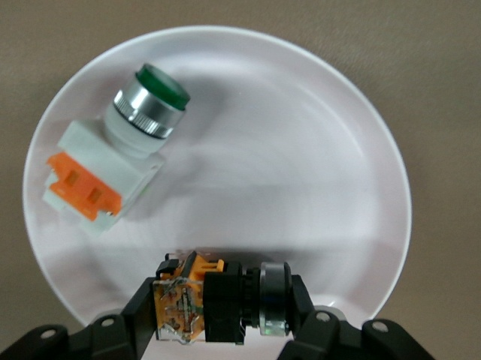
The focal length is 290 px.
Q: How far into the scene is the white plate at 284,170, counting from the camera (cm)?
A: 14.1
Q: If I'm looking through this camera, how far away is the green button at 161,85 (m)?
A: 0.112
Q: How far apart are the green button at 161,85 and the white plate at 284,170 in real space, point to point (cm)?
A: 6.7
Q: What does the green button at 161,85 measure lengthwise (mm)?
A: 22
